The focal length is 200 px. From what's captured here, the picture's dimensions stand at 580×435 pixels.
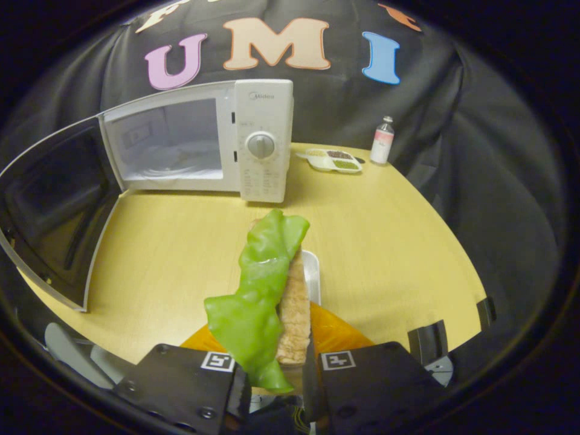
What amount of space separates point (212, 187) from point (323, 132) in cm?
50.7

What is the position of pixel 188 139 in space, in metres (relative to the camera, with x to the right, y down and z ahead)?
(-0.200, -0.180, 0.321)

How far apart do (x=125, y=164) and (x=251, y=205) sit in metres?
0.343

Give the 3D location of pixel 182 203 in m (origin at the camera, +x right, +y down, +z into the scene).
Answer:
(-0.224, -0.034, 0.360)

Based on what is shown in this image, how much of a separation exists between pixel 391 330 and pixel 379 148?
57.9 cm

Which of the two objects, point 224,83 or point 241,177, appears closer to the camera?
point 224,83

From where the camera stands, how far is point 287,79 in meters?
0.506

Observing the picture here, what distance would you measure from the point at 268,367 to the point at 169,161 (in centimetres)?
45.0

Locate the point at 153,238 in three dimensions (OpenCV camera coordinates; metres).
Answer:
(-0.241, 0.042, 0.279)

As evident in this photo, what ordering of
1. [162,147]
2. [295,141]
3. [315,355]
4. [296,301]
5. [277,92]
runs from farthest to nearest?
[295,141] → [162,147] → [277,92] → [296,301] → [315,355]

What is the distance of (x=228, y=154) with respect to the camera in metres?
0.326

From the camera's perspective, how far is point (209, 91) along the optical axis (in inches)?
9.13

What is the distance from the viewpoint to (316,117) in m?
0.620

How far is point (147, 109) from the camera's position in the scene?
237 millimetres

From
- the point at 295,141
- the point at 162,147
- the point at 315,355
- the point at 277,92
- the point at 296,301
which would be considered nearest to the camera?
the point at 315,355

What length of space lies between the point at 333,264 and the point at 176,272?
23.5cm

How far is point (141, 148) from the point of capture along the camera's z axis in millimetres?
318

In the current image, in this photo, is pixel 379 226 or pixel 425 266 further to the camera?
pixel 379 226

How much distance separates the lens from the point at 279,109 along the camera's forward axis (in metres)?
0.240

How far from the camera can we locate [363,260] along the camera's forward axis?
0.283m

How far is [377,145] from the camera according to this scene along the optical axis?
21.69 inches

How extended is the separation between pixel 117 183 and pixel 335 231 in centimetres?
51.2

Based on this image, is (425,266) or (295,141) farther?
(295,141)
